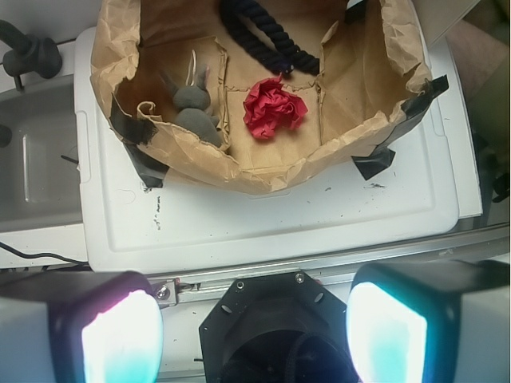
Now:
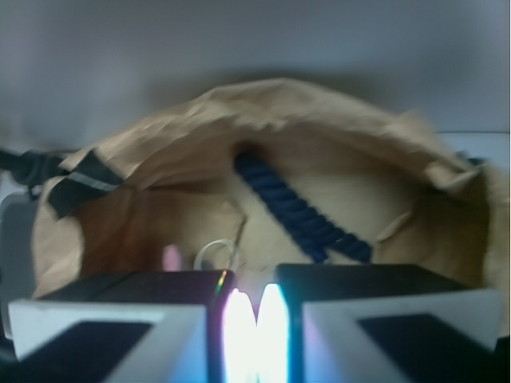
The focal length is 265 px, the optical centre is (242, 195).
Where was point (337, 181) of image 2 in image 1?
[291, 21]
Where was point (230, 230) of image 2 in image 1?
[218, 66]
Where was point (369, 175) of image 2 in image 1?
[311, 15]
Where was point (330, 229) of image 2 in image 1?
[291, 45]
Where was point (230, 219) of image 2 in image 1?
[217, 58]
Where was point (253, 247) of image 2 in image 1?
[238, 75]
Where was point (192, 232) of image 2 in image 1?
[187, 72]
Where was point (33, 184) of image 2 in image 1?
[33, 53]
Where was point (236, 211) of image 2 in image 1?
[221, 51]
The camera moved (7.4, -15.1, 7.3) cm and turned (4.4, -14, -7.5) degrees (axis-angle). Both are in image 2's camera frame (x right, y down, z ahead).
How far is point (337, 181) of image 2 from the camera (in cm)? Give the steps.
In image 1: (291, 21)
Lens distortion: too large to triangulate
Depth ≈ 20.5 cm
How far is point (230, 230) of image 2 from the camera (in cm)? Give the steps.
In image 1: (218, 66)
Lens distortion: small
Corrected for the turn = (218, 66) rotated by (-4.4, 14, 7.5) degrees = (298, 91)
Shift in y = 91 − 230 = -139 px
Pixels from centre = 91 − 195 = -104 px
Depth = (focal length × move down − pixels from centre × move ahead) ÷ shift = (265 × (-15.1) − (-104) × 7.3) ÷ (-139) = (-4001.5 − (-759.2)) ÷ (-139) = -3242.3 ÷ (-139) = 23.3 cm
